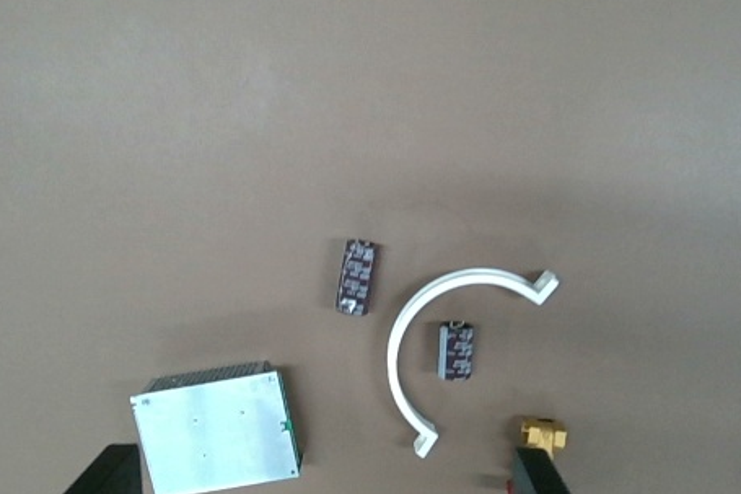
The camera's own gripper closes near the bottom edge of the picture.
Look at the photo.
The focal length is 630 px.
From the fingertips, the distance to the white curved clip comes to 408 mm.
